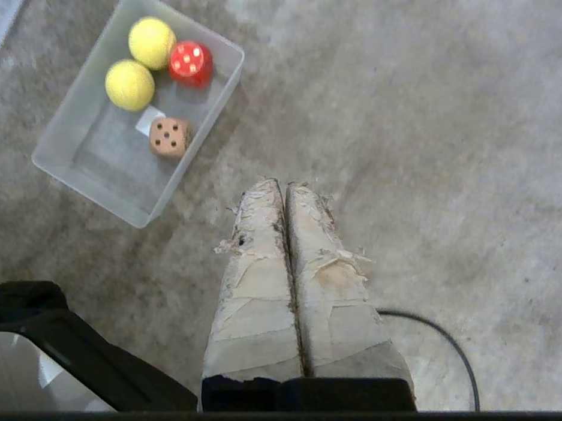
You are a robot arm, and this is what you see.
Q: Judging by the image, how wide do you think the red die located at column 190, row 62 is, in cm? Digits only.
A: 6.0
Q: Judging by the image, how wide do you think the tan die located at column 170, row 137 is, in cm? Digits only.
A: 5.7
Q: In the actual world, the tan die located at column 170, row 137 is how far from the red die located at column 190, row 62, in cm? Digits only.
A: 10.3
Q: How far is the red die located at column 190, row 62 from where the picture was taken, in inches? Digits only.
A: 20.4
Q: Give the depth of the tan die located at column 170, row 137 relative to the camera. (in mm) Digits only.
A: 521
